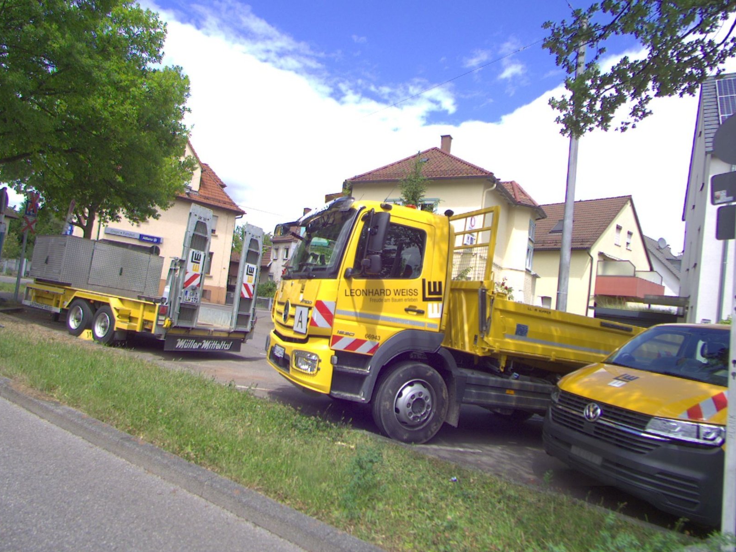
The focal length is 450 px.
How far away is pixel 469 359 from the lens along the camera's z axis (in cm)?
639

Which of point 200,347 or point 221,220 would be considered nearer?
point 200,347

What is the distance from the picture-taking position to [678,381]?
4.27 metres

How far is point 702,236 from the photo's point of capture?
16151mm

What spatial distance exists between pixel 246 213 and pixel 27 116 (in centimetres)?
2919

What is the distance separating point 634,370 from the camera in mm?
4677

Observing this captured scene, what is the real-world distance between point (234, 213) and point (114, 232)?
30.4ft

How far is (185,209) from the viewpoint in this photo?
116 ft

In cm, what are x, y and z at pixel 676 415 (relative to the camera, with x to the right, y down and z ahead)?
(253, 110, 380)

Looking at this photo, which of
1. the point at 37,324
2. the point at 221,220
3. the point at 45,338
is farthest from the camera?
the point at 221,220

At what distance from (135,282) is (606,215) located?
30872mm

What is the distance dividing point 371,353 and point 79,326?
23.8 feet

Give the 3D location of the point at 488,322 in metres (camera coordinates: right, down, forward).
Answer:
(1.48, 0.56, 5.65)

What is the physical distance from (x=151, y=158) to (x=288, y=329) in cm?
911

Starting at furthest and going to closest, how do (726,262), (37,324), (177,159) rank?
(177,159), (726,262), (37,324)

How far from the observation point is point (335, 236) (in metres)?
7.14

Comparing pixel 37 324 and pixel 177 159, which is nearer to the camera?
pixel 37 324

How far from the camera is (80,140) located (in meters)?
12.9

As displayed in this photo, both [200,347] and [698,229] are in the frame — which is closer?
[200,347]

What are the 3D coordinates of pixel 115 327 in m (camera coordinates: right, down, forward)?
(-4.80, 0.95, 8.40)

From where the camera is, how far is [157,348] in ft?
31.1

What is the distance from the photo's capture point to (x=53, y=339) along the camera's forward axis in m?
7.98

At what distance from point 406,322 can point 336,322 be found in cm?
83
